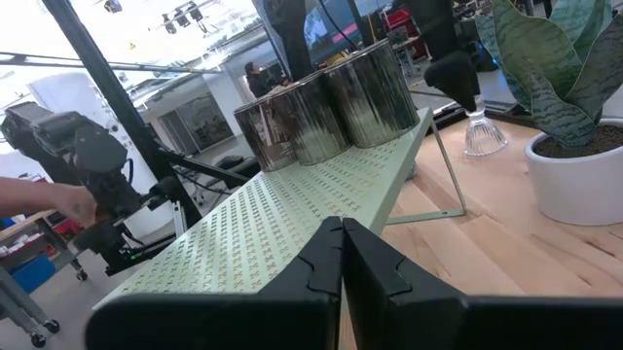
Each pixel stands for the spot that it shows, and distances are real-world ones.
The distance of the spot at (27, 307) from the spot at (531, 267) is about 3.455m.
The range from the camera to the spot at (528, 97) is 0.316m.
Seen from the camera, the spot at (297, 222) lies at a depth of 0.252m.
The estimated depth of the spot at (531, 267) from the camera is 0.299m.
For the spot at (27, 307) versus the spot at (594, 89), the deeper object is the spot at (27, 307).
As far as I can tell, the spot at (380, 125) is 0.334m from the camera.
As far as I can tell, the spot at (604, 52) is 0.251m from the camera.
